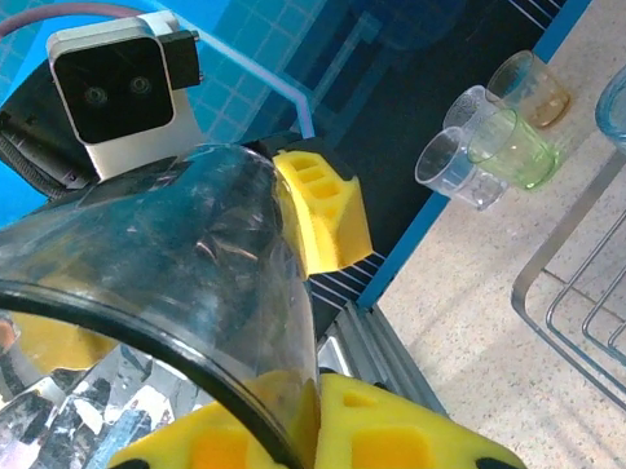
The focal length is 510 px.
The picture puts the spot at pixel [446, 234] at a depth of 699 mm.
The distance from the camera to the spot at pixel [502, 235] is 594 mm.
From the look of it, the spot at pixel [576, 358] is 433 mm from the camera.
